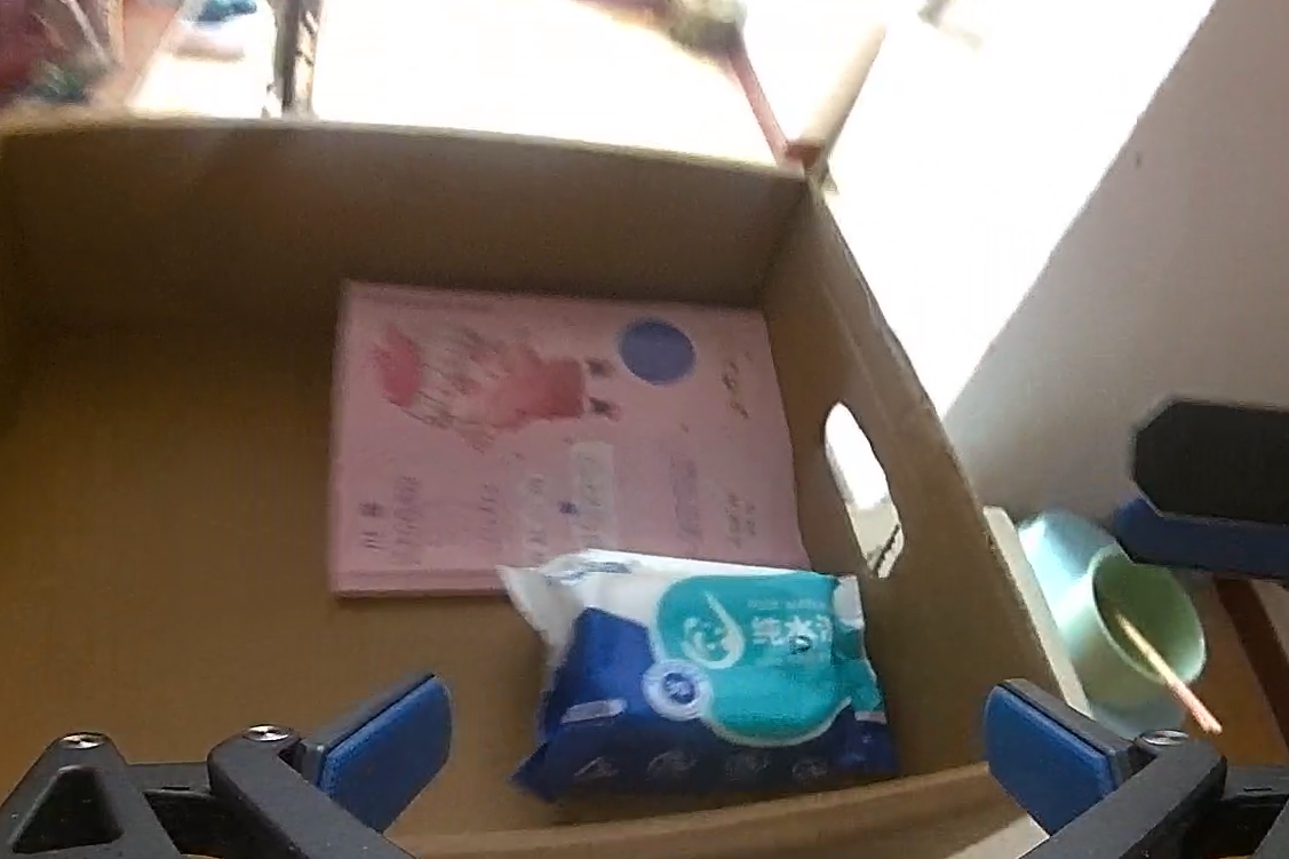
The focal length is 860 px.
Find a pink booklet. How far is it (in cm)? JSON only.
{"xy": [509, 429], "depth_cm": 30.7}
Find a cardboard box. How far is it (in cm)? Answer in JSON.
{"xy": [102, 362], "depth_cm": 29.0}
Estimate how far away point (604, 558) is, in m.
0.290
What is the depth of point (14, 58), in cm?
50.9
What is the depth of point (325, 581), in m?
0.272
